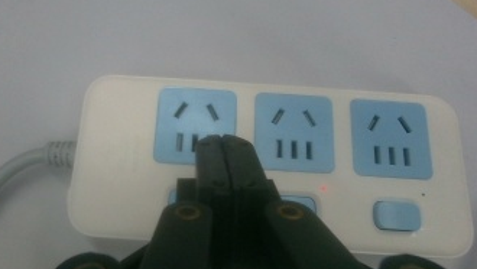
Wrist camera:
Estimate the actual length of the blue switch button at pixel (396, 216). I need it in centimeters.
1.9 cm end to end.
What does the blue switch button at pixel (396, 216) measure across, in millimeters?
Somewhere near 12 mm.
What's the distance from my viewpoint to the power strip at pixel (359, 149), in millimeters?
Estimated at 134 mm.
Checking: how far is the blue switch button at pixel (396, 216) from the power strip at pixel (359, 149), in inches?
Roughly 1.2 in in a straight line.
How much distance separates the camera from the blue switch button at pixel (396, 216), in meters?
0.127 m or so.
